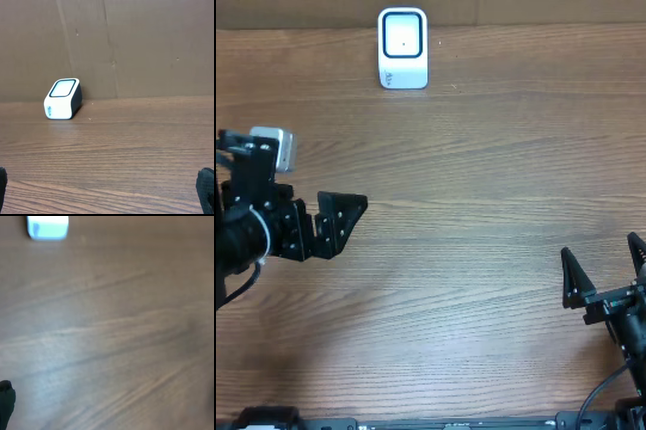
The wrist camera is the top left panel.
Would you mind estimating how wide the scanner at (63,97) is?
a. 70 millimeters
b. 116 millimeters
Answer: b
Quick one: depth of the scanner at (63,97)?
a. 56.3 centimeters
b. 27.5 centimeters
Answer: a
